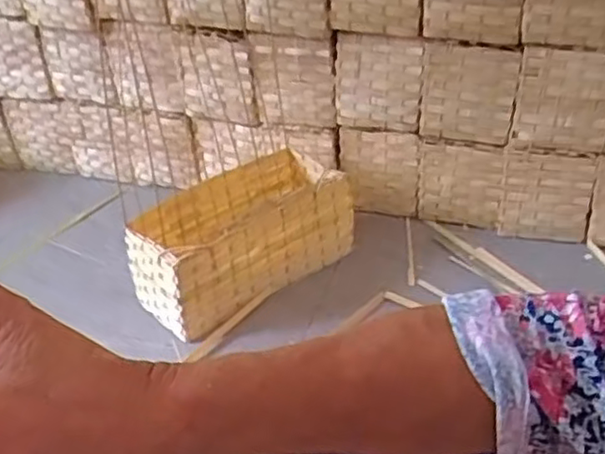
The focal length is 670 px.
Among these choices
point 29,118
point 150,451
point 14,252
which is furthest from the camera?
point 29,118

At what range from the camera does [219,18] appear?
1.459 metres

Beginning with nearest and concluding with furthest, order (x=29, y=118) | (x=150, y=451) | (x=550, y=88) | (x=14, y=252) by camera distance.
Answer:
(x=150, y=451) < (x=550, y=88) < (x=14, y=252) < (x=29, y=118)

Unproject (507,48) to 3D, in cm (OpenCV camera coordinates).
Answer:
(39.4, -34.2, 125.8)

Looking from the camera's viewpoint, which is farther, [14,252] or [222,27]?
[14,252]

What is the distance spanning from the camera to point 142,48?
155.9cm

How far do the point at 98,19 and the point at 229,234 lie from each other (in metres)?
0.681

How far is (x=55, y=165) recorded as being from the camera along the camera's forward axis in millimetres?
1867

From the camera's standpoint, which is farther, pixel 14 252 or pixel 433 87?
pixel 14 252

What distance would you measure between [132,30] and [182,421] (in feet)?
4.649

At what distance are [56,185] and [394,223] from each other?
0.939m

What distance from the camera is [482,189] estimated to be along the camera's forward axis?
4.739ft

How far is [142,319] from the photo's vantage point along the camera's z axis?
136.1cm

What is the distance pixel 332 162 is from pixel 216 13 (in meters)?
0.423

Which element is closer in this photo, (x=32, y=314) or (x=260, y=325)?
(x=32, y=314)

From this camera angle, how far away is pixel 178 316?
4.102ft

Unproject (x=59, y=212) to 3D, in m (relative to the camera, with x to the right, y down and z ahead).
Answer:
(-0.625, -0.038, 1.740)

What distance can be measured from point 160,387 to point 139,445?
0.023 meters

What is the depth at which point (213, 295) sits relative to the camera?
4.203 feet

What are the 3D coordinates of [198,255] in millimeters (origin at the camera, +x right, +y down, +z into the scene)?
(-186, 51, 1204)

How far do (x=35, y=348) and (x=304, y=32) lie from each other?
1.276 m

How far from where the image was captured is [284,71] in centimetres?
148.1

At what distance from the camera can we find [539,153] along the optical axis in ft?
4.403
